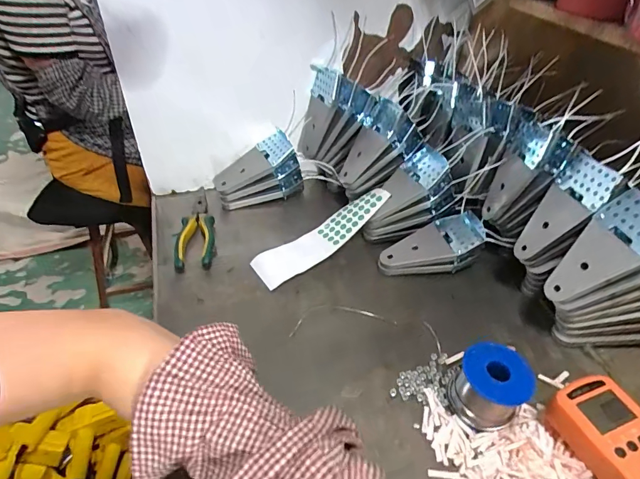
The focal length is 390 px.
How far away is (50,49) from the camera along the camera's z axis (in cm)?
80.8

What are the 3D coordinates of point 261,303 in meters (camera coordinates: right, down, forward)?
(-0.075, 0.081, 0.499)

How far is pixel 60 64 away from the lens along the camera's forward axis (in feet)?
2.701

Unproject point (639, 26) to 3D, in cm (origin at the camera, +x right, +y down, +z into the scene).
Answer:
(30.7, -20.5, 37.8)

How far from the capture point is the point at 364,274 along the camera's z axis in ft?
1.809

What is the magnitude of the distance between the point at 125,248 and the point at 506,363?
160.6 cm

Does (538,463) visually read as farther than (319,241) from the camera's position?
No

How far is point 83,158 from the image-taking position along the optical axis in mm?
1019

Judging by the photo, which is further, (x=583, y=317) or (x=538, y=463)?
(x=583, y=317)

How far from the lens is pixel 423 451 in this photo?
0.377 metres

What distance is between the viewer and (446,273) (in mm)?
549

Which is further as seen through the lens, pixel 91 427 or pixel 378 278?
pixel 91 427

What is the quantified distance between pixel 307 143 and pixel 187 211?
0.221 metres

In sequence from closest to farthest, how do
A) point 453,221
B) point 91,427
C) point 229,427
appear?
point 229,427 → point 453,221 → point 91,427

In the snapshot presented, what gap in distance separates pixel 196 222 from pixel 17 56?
2.023ft

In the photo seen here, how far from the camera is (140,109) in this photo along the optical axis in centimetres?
57.6

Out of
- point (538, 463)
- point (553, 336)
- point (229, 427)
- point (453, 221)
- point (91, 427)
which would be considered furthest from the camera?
point (91, 427)

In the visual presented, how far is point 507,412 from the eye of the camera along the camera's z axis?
0.384 meters

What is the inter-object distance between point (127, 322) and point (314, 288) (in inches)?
10.24

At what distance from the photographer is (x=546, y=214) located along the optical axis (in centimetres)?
47.2

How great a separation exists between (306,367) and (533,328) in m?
0.291

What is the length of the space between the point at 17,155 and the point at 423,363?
264.5 cm

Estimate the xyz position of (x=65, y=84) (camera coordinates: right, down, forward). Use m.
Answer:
(-0.547, -0.332, 0.845)
